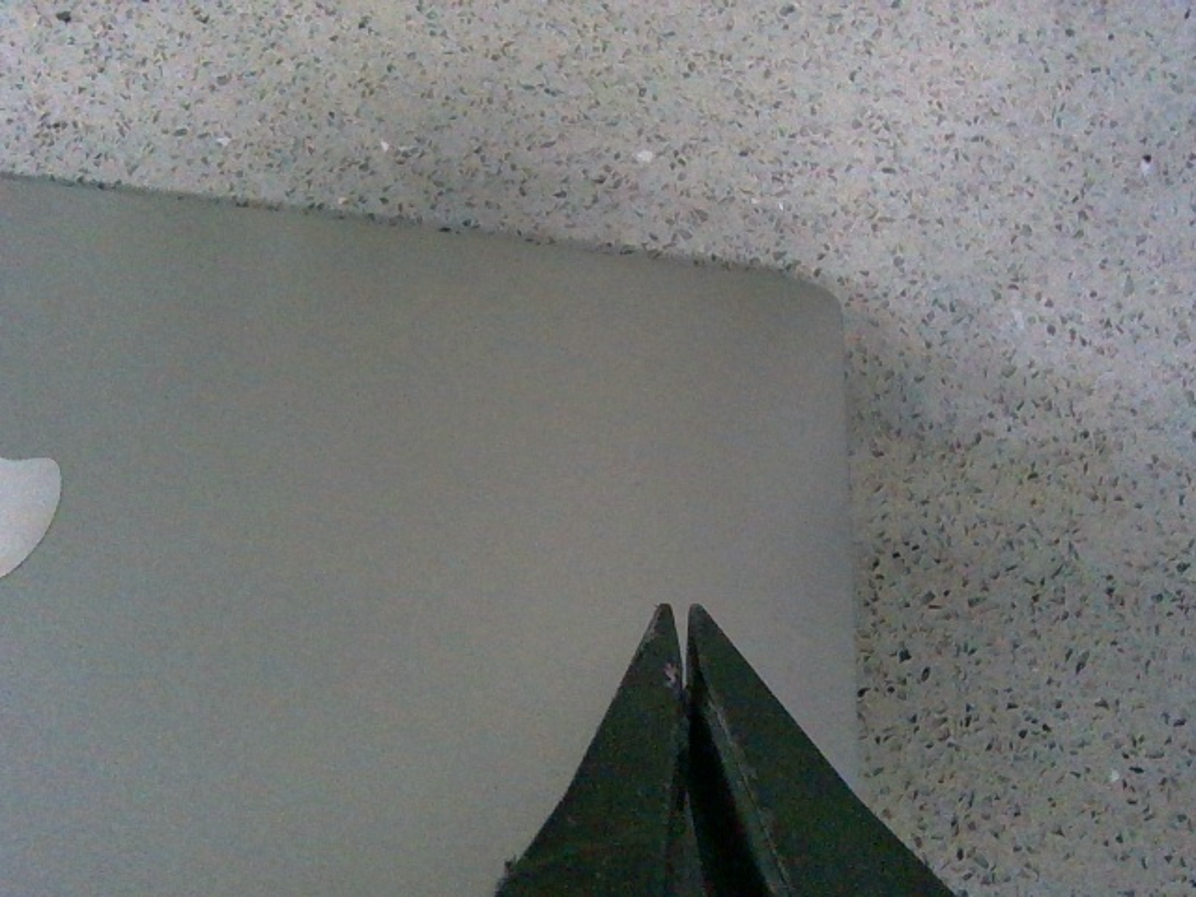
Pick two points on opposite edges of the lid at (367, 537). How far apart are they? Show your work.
True size ≈ 19.3 cm
Endpoints: (47, 537), (849, 537)
Size in the image = 849 − 47 = 802 px
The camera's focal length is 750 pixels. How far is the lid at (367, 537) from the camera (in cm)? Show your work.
Depth = focal length × true size / size in the image = 750 × 19.3 / 802 = 18.0 cm
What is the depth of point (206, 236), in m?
0.200
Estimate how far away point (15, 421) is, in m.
0.188
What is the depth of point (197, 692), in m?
0.165
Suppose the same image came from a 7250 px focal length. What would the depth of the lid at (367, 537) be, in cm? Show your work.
Depth = focal length × true size / size in the image = 7250 × 19.3 / 802 = 174.5 cm
